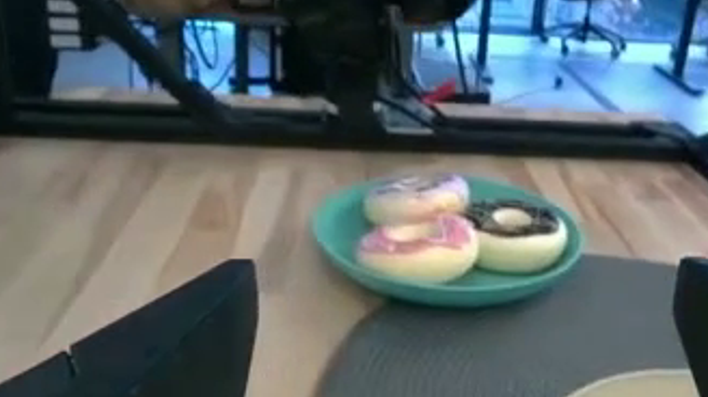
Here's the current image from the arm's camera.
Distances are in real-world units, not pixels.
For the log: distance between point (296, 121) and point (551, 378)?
430 mm
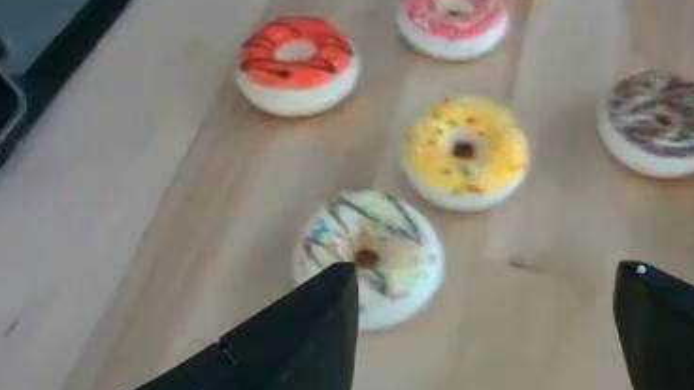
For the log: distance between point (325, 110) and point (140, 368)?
119 mm
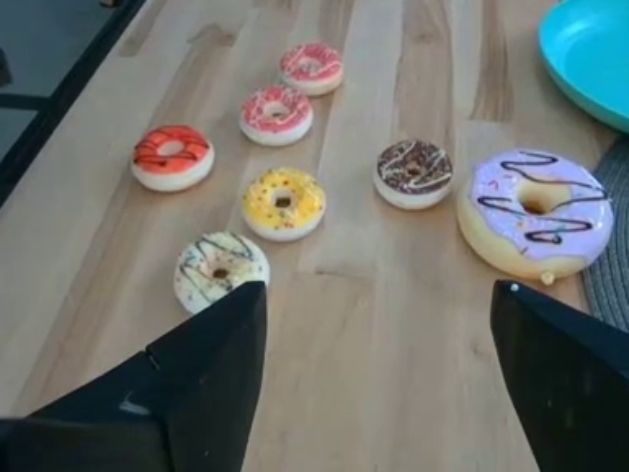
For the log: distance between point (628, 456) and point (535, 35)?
441 mm
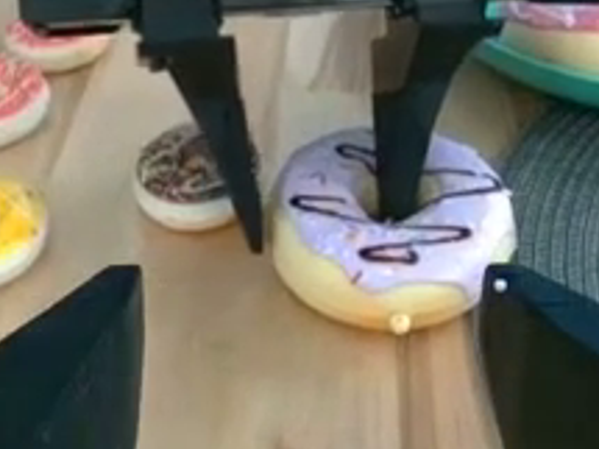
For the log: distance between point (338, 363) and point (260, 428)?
33 mm
